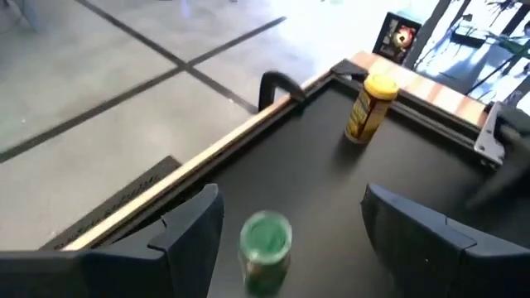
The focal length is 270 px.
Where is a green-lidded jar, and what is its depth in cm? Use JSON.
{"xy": [266, 237], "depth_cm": 23.1}
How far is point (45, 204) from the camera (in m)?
1.247
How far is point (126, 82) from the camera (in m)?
1.886
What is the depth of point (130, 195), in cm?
67.1
